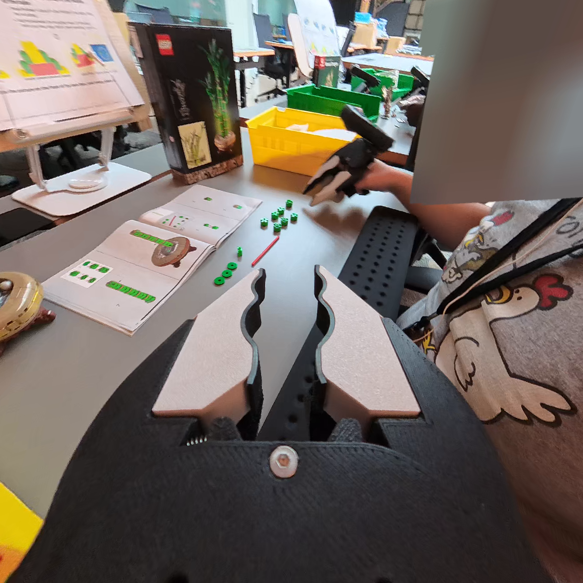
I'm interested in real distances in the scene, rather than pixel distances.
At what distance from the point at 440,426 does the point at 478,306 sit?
251 millimetres

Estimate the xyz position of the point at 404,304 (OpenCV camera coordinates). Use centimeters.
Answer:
(23.6, 2.6, 50.9)

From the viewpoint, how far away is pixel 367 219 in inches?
19.98

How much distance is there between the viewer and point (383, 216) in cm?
51.8

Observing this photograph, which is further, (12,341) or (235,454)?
(12,341)

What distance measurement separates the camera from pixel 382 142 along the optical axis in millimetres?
460

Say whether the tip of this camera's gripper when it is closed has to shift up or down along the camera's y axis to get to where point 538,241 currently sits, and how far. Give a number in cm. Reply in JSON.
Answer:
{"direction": "up", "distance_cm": 3.0}

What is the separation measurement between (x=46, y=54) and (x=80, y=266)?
0.340m

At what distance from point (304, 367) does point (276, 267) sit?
19.3 centimetres

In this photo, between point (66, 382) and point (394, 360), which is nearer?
point (394, 360)

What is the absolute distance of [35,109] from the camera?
14.89 inches

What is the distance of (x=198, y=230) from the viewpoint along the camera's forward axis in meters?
0.458

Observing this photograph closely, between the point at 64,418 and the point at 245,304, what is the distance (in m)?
0.276

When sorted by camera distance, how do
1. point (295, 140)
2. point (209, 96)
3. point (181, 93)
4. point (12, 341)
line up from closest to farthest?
point (12, 341)
point (181, 93)
point (209, 96)
point (295, 140)

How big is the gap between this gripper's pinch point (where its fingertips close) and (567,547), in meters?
0.316

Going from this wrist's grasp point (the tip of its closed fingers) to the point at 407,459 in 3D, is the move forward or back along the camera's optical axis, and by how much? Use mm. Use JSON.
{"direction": "back", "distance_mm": 102}

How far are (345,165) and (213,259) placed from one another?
0.346 m

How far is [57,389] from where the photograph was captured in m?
0.260

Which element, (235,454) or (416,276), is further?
(416,276)

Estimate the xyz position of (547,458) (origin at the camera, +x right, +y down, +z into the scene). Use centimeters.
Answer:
(18.8, 12.3, 17.9)

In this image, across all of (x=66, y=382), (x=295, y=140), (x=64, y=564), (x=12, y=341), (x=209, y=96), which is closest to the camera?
(x=64, y=564)

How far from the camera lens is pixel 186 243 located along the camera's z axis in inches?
16.59

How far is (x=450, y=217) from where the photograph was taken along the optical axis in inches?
17.89

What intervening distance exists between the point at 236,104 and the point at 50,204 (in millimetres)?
455

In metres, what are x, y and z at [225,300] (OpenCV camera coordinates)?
(-0.028, 0.004, 0.105)

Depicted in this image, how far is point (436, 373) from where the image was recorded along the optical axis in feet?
0.239

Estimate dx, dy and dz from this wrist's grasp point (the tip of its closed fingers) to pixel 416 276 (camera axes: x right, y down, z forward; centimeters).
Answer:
(29.2, -2.1, 41.9)
